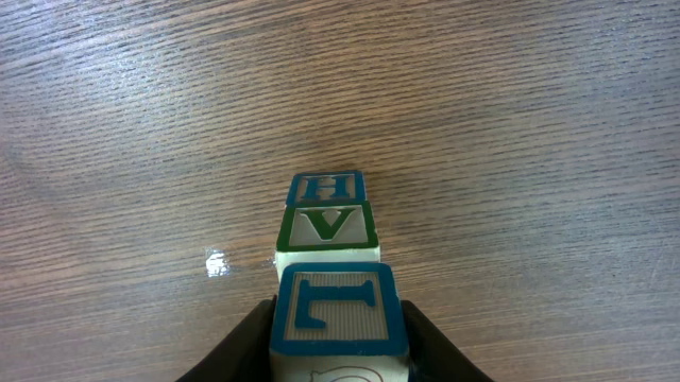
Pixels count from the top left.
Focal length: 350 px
Operator: What vertical correction in the tool frame aligns the tool tip with the blue-faced top cube @ (x=320, y=189)?
Robot: 1.6 centimetres up
Operator: would 3 centimetres of forward travel leave the gripper short of the blue-faced top cube @ (x=320, y=189)
Answer yes or no.
Robot: Yes
Operator: sideways offset the blue-faced top cube @ (x=320, y=189) vs gripper
Robot: 0.7 centimetres left
